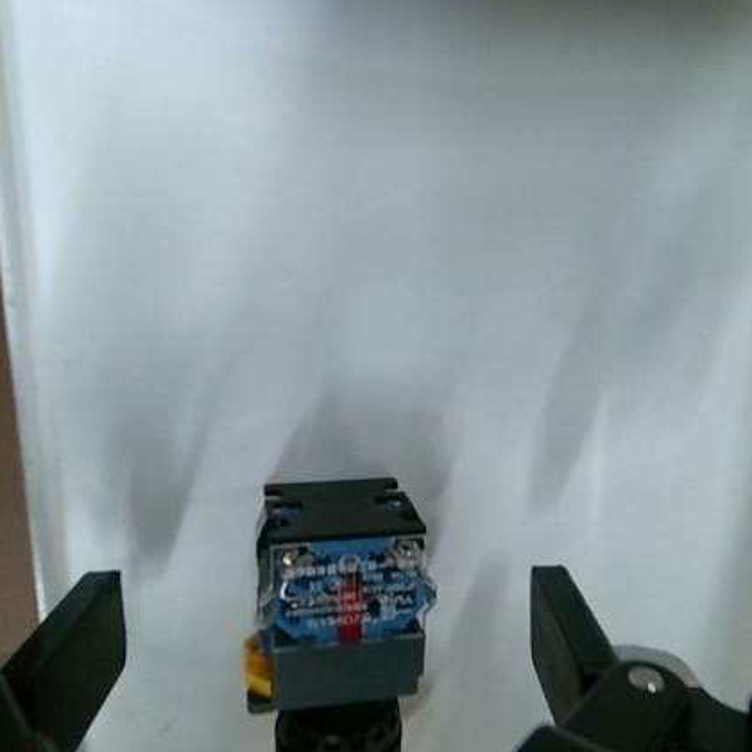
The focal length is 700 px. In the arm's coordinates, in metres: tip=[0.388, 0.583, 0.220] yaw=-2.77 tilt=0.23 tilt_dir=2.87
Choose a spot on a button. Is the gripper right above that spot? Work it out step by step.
Button: pixel (339, 598)
Where the gripper would land: (327, 580)
Gap right in the picture ≈ 0.000 m
Gap up in the picture ≈ 0.006 m (as if seen from straight overhead; perspective puts the point's pixel below the landing spot)
Picture right, in the arm's axes = (cos(yaw), sin(yaw)) = (cos(-2.77), sin(-2.77)) = (-0.932, -0.363)
Picture up, in the arm's axes = (-sin(yaw), cos(yaw)) = (0.363, -0.932)
Move = gap right · picture right + gap up · picture up = 0.000 · (-0.932, -0.363) + 0.006 · (0.363, -0.932) = (0.002, -0.006) m
Target = tip + move = (0.388, 0.583) + (0.002, -0.006) = (0.390, 0.577) m
Length of the move = √(0.002² + (-0.006)²) = 0.006 m
Lined up (within 0.02 m)? 0.006 < 0.02, so yes
